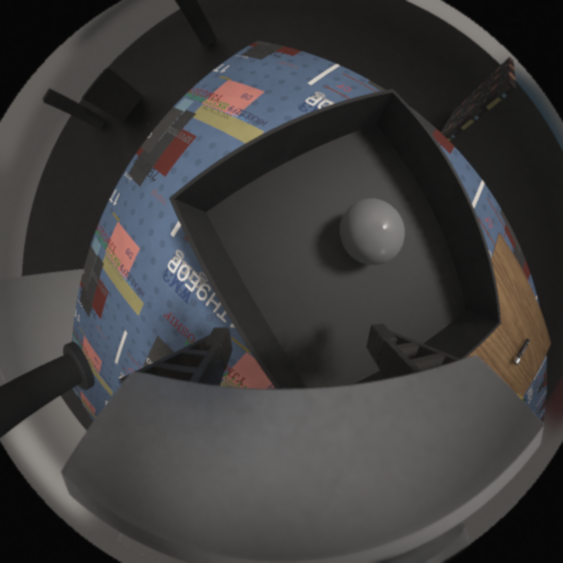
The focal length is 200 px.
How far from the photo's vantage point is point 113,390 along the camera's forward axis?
0.661 feet

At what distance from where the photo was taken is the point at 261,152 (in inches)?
4.29

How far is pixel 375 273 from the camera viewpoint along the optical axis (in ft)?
0.460

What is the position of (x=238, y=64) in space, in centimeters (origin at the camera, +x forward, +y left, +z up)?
(12.9, 4.9, 24.7)

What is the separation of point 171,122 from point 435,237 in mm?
283

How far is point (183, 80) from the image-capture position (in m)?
0.820

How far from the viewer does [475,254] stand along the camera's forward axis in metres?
0.098

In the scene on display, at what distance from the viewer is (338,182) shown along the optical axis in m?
0.135

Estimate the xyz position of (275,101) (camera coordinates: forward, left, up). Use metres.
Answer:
(0.133, 0.005, 0.167)

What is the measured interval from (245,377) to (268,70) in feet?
1.022

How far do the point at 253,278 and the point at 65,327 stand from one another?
137.6 centimetres

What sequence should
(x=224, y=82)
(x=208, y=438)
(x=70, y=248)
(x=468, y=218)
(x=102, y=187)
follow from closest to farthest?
1. (x=208, y=438)
2. (x=468, y=218)
3. (x=224, y=82)
4. (x=102, y=187)
5. (x=70, y=248)

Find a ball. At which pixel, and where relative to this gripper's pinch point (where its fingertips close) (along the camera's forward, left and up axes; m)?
[372, 231], offset (-0.004, -0.038, 0.058)

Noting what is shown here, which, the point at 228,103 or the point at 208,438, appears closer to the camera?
the point at 208,438

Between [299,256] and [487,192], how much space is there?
0.722 ft

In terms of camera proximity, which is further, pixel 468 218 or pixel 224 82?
pixel 224 82

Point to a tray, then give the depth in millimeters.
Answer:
(302, 260), 145 millimeters

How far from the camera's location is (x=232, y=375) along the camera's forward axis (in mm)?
167

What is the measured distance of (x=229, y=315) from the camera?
4.28 inches
